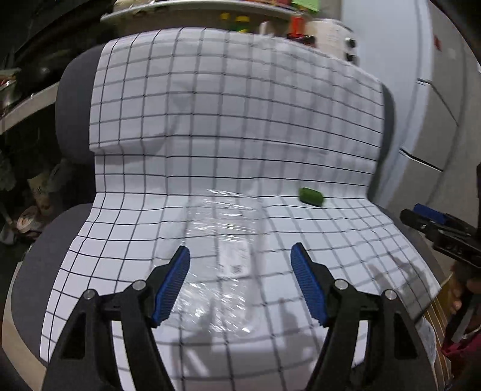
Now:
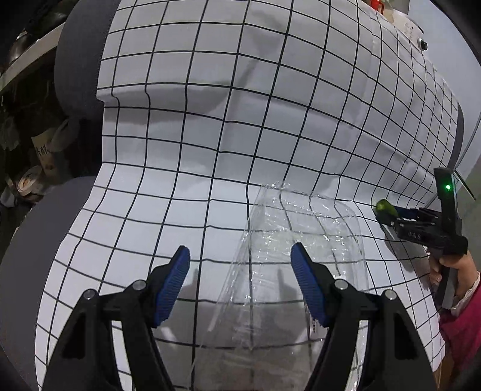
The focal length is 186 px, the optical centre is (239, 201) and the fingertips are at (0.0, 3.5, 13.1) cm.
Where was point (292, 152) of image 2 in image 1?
[214, 168]
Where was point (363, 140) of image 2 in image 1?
[270, 147]
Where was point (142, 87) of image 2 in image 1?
[117, 142]
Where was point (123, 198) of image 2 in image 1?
[112, 213]
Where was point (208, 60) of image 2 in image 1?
[151, 121]
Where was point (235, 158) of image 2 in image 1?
[178, 179]
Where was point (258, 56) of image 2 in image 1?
[179, 112]
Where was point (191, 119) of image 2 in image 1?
[148, 159]
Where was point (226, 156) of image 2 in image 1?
[172, 179]
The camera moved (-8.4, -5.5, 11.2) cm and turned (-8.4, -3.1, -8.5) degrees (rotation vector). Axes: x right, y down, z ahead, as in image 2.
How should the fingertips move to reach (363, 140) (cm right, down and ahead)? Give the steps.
Same point in image 1: (270, 147)
Lens distortion: too large to triangulate
Estimated depth: about 21.9 cm
Right of the camera: about 18.3 cm
Down from the camera: about -9.0 cm
From the fingertips = (right, down, depth) - fingertips = (18.3, -9.0, 21.9) - (0.0, 3.5, 13.1) = (18.3, -12.5, 8.8) cm
Is that point where the fingertips would close? no
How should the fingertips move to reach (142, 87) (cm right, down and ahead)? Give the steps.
Same point in image 1: (117, 142)
Lens distortion: too large to triangulate
Estimated depth: about 16.5 cm
Right of the camera: about -11.4 cm
Down from the camera: about -13.4 cm
From the fingertips = (right, down, depth) - fingertips = (-11.4, -13.4, 16.5) - (0.0, 3.5, 13.1) = (-11.4, -16.9, 3.4) cm
Is that point where the fingertips would close? no
